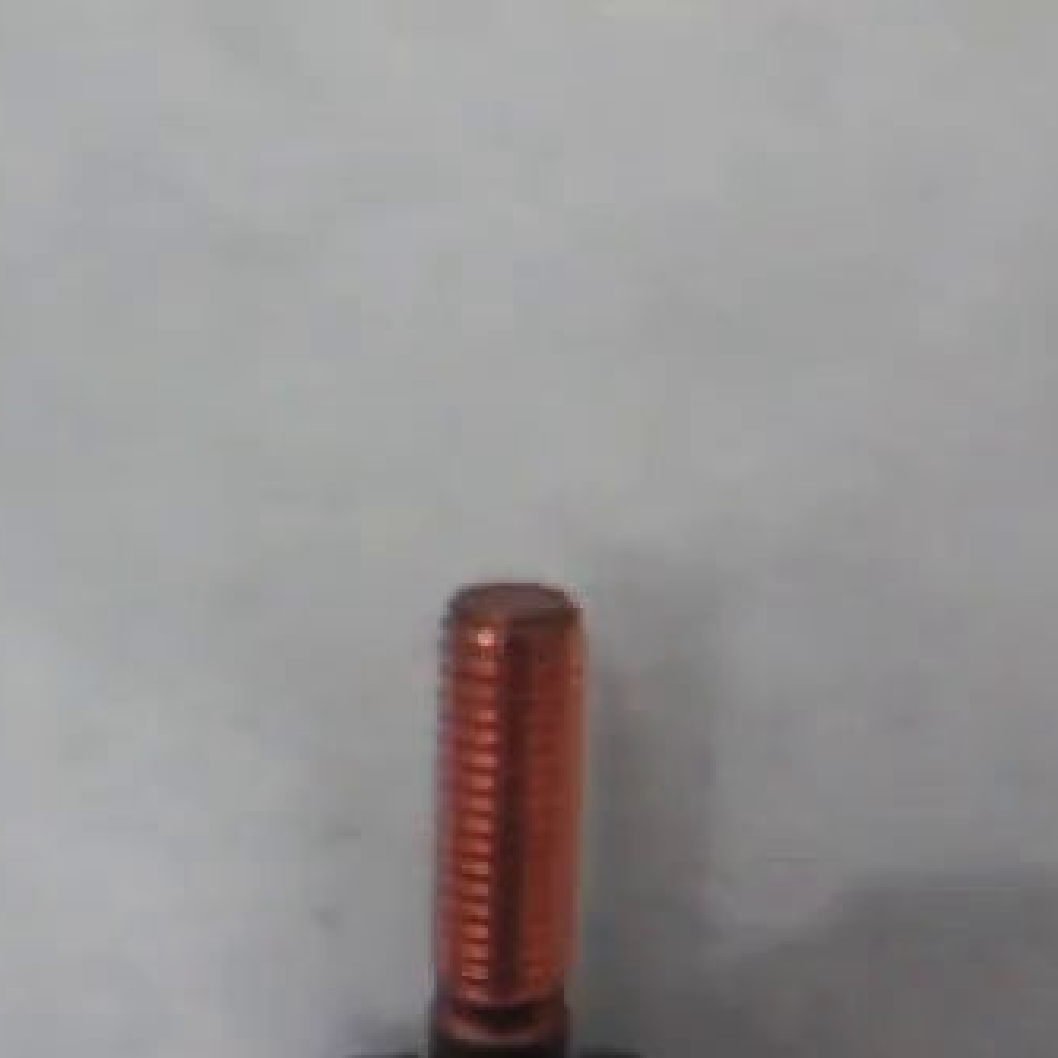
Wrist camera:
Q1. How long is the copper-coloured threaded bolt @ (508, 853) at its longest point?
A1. 0.030 metres.

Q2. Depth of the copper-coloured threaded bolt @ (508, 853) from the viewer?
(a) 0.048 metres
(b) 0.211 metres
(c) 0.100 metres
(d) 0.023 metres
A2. (c) 0.100 metres

